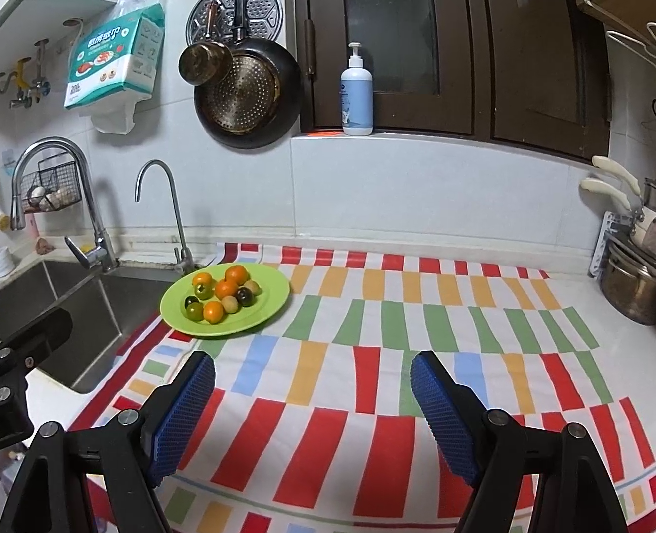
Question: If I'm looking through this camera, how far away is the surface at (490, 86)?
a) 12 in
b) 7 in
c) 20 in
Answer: c

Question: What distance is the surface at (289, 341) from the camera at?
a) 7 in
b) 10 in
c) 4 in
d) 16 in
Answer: d

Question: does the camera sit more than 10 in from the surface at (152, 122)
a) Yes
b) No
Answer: a

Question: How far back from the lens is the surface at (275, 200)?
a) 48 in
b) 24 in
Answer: b

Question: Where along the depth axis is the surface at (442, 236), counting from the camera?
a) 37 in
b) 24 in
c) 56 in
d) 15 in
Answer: b

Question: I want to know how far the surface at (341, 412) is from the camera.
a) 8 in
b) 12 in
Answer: b

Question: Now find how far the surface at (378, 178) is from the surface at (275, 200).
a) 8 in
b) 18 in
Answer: a

